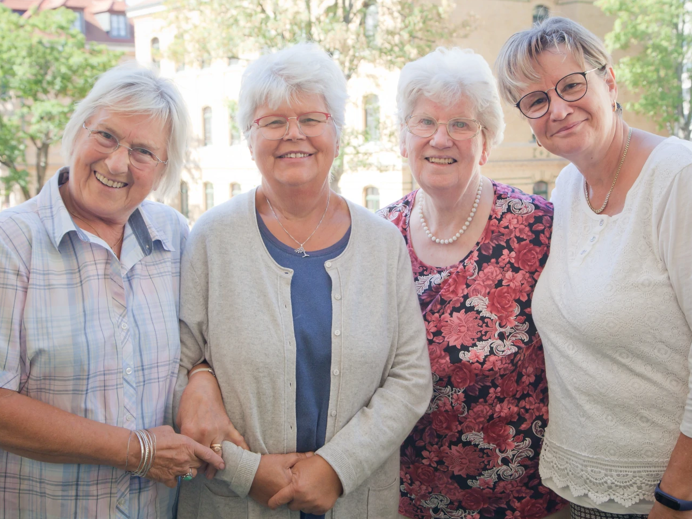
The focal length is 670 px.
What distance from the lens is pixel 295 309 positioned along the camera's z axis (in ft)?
7.36

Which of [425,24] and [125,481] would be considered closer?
[125,481]

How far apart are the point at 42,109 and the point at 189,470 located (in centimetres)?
2755

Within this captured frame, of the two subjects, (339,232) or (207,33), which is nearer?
(339,232)

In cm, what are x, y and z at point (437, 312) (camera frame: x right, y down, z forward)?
(35, 20, 254)

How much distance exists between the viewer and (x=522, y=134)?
26307mm

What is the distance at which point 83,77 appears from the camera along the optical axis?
27.4m

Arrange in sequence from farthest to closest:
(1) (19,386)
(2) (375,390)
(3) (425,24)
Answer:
(3) (425,24)
(2) (375,390)
(1) (19,386)

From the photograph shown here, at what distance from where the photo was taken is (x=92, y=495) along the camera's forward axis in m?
2.01

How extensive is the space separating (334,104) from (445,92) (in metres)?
0.50

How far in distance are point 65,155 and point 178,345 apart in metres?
0.72

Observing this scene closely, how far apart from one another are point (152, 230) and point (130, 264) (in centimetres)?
17

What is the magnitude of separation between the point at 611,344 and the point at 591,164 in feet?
2.10

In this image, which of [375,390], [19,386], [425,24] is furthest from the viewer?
[425,24]

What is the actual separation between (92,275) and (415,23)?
1693 cm

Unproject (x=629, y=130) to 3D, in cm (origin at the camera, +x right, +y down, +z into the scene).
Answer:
(101, -46, 237)

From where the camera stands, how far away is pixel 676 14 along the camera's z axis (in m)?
21.9

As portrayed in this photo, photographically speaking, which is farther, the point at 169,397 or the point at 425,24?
the point at 425,24

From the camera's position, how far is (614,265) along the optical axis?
6.94ft

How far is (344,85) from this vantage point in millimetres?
2408

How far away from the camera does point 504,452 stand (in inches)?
97.8

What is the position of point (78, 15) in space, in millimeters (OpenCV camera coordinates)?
(-16788, -15311, 42374)

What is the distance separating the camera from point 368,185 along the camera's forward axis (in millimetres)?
24093
